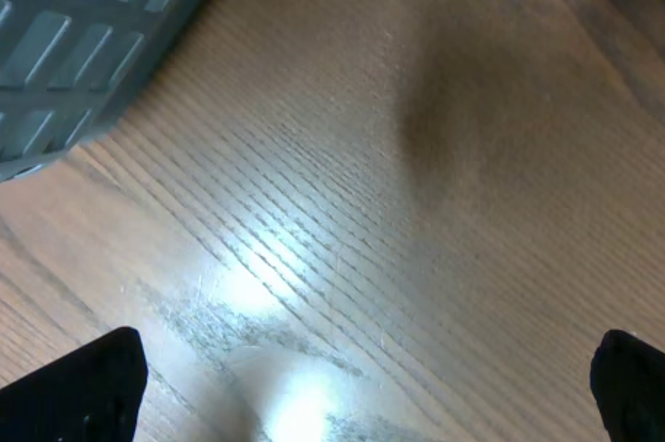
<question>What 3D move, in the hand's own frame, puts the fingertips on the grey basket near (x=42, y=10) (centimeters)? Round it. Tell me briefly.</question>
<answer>9 cm left, 6 cm up and 6 cm forward.</answer>
